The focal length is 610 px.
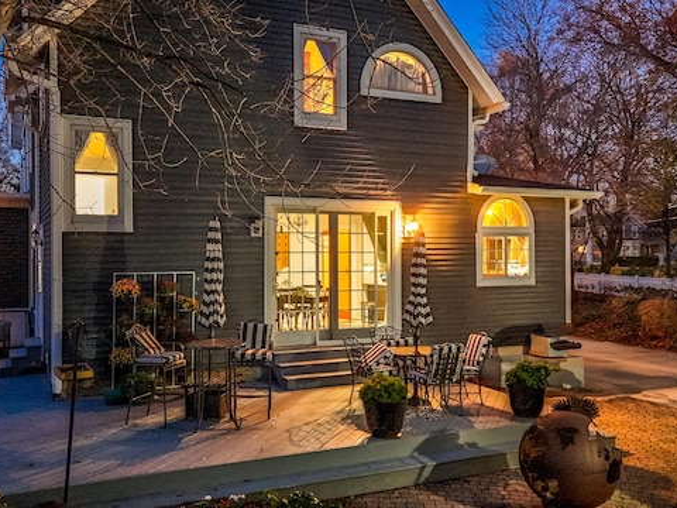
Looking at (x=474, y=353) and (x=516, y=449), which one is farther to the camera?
(x=474, y=353)

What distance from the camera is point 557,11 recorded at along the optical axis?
21828mm

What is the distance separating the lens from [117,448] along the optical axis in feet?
20.7

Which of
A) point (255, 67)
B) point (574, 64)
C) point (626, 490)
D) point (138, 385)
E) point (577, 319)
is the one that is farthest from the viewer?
point (574, 64)

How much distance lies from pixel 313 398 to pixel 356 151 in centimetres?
429

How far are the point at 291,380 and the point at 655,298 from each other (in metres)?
12.1

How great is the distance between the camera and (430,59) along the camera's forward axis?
11186mm

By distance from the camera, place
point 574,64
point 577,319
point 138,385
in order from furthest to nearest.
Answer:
point 574,64
point 577,319
point 138,385

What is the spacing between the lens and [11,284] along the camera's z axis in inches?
532

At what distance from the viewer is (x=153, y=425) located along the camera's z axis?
7.20m

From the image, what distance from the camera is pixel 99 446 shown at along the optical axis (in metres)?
6.36

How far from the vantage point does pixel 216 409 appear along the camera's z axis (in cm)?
742

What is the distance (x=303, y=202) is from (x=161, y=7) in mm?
3677

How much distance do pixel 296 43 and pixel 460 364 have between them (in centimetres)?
576

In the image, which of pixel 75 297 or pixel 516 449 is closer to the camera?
pixel 516 449

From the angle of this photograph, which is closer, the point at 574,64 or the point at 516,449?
the point at 516,449

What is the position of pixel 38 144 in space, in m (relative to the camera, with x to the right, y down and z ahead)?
(-5.02, -1.83, 10.06)

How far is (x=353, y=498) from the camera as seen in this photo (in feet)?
19.7

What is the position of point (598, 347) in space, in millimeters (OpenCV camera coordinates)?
(6519, 2354, 15685)

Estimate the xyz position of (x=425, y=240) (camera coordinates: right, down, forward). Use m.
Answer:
(1.44, -0.22, 10.25)

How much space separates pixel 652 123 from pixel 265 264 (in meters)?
18.0

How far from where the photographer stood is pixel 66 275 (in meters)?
8.55

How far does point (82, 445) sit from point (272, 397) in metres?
2.91
